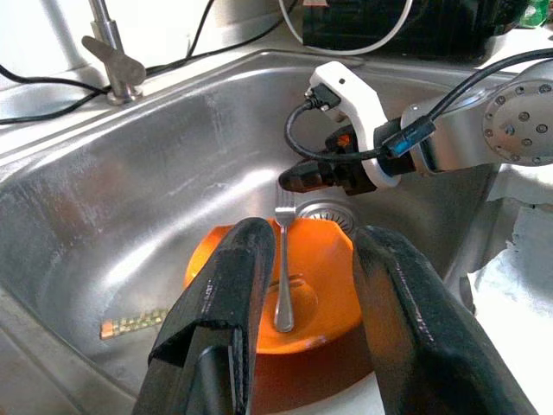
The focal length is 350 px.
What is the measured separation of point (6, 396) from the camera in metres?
0.152

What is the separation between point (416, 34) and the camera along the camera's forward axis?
0.483 m

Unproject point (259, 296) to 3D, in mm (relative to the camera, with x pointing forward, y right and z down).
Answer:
(78, -5, 19)

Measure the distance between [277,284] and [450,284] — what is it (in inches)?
9.45

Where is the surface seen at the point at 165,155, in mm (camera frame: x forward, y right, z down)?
(452, -152, -72)

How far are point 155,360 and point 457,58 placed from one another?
545mm

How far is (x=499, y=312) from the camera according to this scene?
0.544ft

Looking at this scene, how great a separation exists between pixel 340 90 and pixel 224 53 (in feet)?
1.280

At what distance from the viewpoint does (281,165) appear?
597 millimetres

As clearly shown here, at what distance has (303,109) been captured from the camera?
10.93 inches

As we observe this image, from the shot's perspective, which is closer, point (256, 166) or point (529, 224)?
point (529, 224)

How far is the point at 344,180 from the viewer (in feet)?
1.025

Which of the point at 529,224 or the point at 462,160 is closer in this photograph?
the point at 529,224

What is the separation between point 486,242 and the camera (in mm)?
206

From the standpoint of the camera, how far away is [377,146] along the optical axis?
0.918ft

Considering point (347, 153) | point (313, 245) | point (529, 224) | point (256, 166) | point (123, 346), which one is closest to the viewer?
point (529, 224)

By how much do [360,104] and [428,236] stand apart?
0.830 feet

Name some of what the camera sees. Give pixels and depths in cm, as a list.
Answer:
- small strip [130,322]: 30.5 cm
